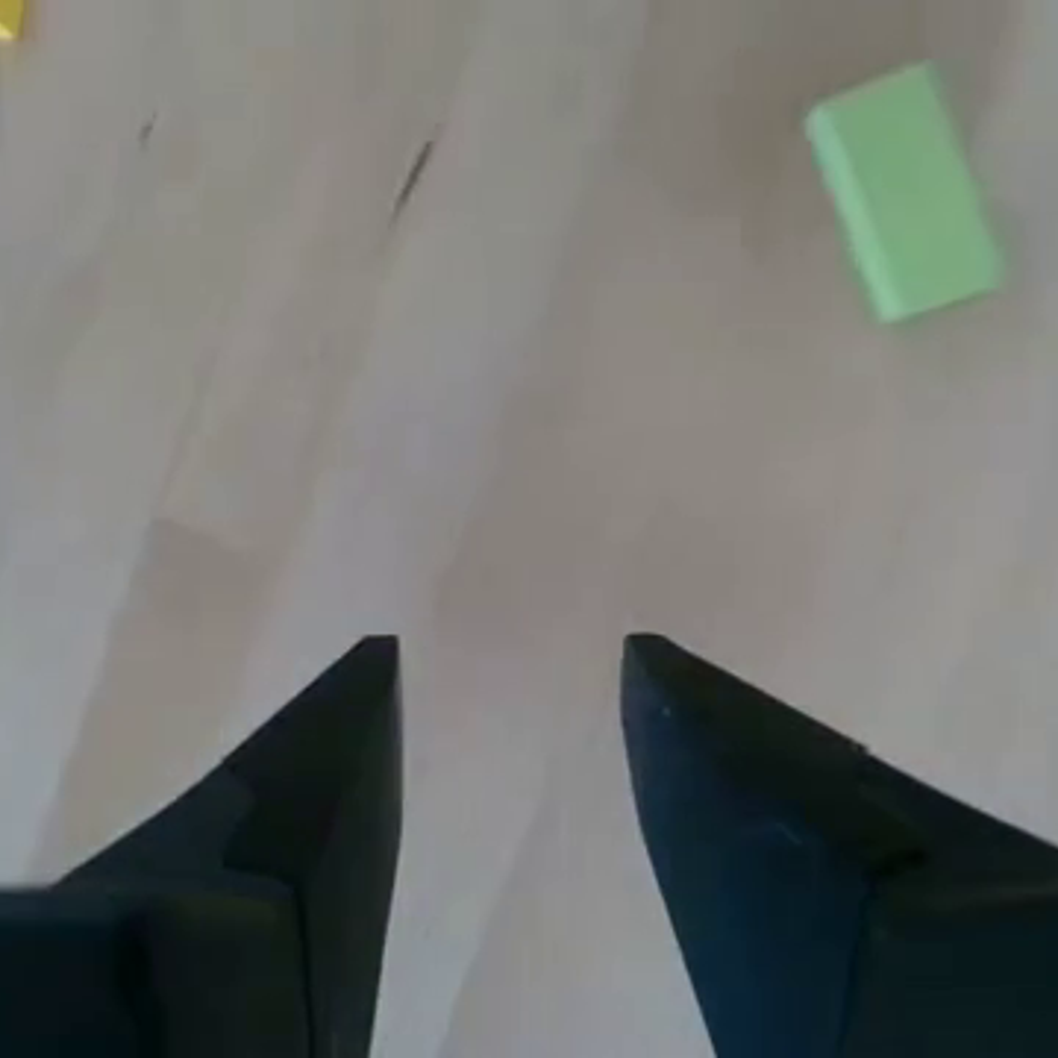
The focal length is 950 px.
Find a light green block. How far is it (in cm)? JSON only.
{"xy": [883, 130], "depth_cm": 25.4}
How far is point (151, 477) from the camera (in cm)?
29.9
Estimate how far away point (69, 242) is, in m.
0.307
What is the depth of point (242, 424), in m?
0.294
